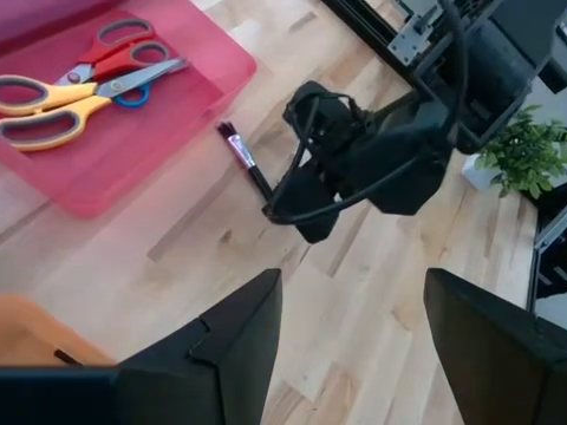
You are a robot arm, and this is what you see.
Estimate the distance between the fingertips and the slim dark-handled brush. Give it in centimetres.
~39 centimeters
